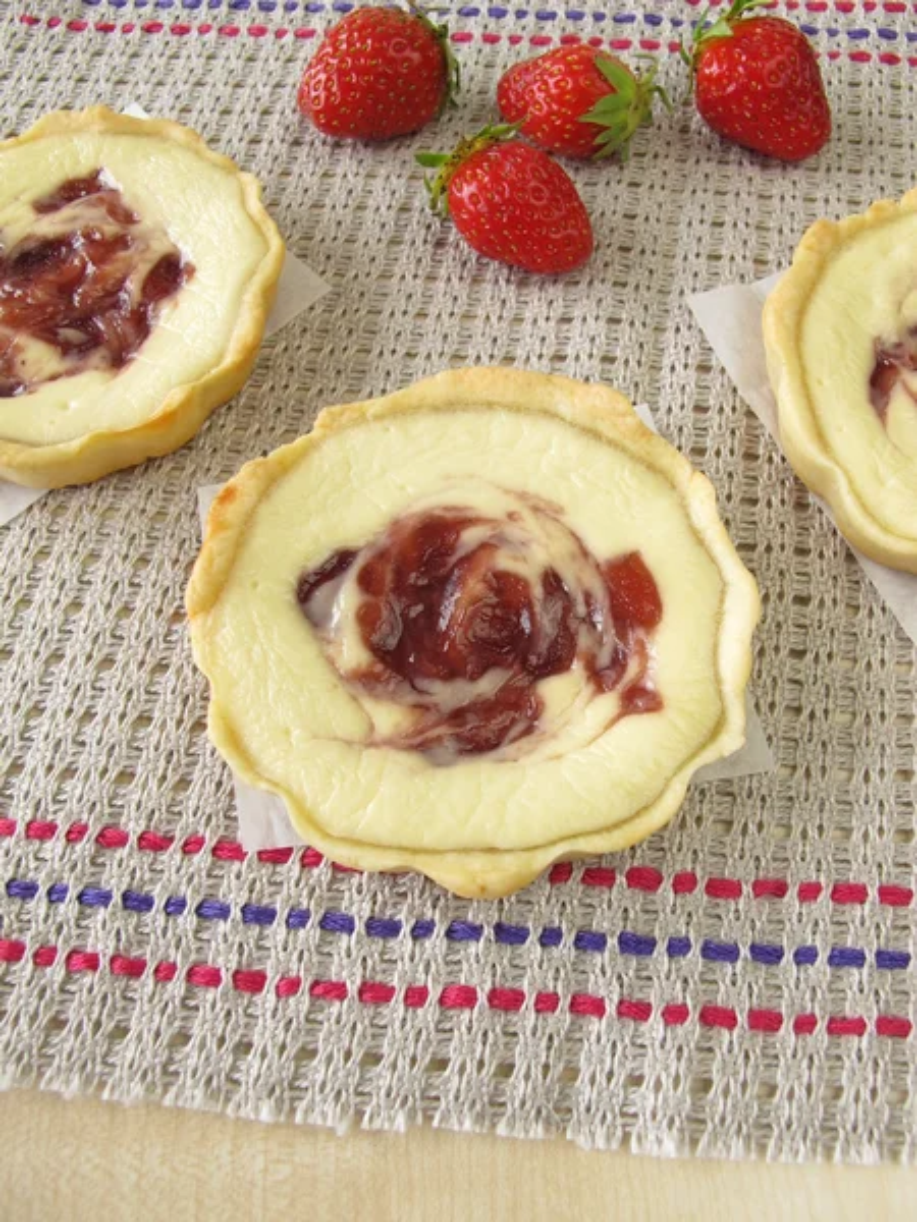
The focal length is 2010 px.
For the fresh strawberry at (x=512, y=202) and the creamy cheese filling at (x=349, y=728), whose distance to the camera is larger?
The fresh strawberry.
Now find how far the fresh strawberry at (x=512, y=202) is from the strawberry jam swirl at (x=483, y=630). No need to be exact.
4 inches.
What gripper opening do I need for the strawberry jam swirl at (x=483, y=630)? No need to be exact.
3 inches.
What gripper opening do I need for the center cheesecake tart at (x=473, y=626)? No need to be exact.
4 inches.
